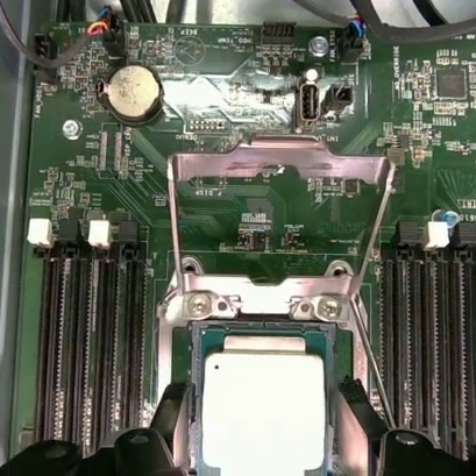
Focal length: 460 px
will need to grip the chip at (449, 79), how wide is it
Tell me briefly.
About 12 millimeters, judging by the image.
